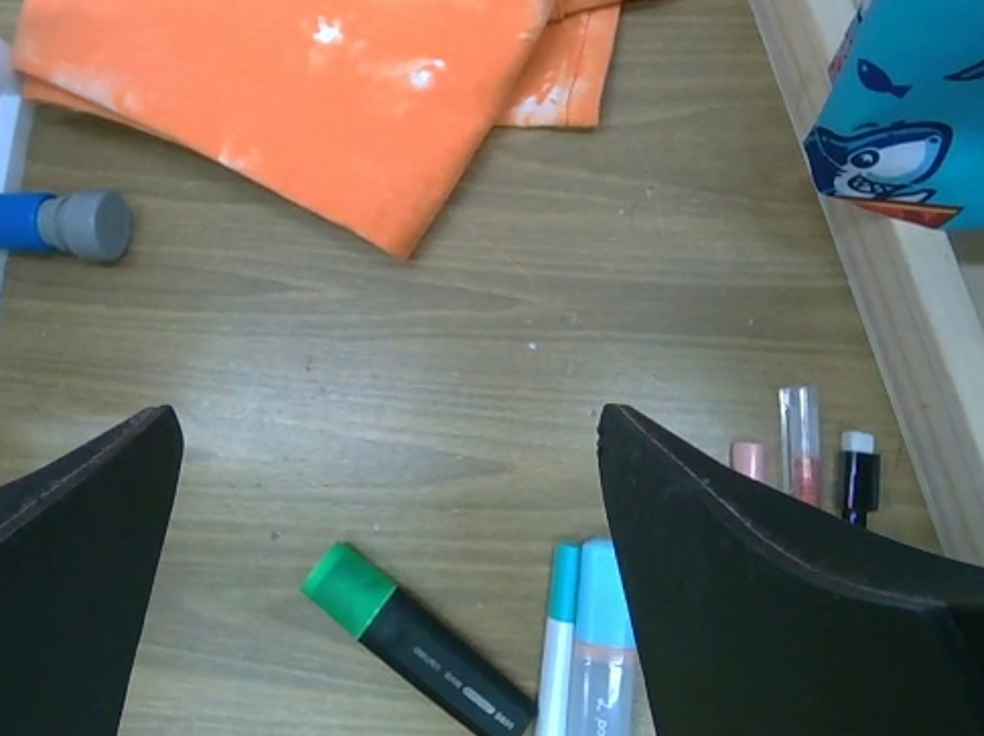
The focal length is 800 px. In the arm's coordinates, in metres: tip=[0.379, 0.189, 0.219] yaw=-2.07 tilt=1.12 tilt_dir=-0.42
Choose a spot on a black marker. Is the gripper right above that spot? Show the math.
Black marker: pixel (360, 597)
Spot straight below the gripper: (477, 479)
Error right in the picture ≈ -0.048 m
Error up in the picture ≈ -0.048 m
Picture right, in the arm's axes = (cos(yaw), sin(yaw)) = (cos(-2.07), sin(-2.07)) = (-0.479, -0.878)
Picture up, in the arm's axes = (-sin(yaw), cos(yaw)) = (0.878, -0.479)
Move = error right * picture right + error up * picture up = -0.048 * (-0.479, -0.878) + (-0.048) * (0.878, -0.479) = (-0.019, 0.065) m
Goal = tip + move = (0.379, 0.189) + (-0.019, 0.065) = (0.360, 0.254) m
Distance to move = sqrt((-0.019)^2 + 0.065^2) = 0.068 m
Lined up (within 0.02 m)? 0.068 >= 0.02, so no
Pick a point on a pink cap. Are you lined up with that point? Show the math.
Pink cap: pixel (747, 451)
Spot straight below the gripper: (477, 479)
Error right in the picture ≈ 0.110 m
Error up in the picture ≈ 0.009 m
Picture right, in the arm's axes = (cos(yaw), sin(yaw)) = (cos(-2.07), sin(-2.07)) = (-0.479, -0.878)
Picture up, in the arm's axes = (-sin(yaw), cos(yaw)) = (0.878, -0.479)
Move = error right * picture right + error up * picture up = 0.110 * (-0.479, -0.878) + 0.009 * (0.878, -0.479) = (-0.045, -0.101) m
Goal = tip + move = (0.379, 0.189) + (-0.045, -0.101) = (0.334, 0.088) m
Distance to move = sqrt((-0.045)^2 + (-0.101)^2) = 0.111 m
Lined up (within 0.02 m)? 0.111 >= 0.02, so no
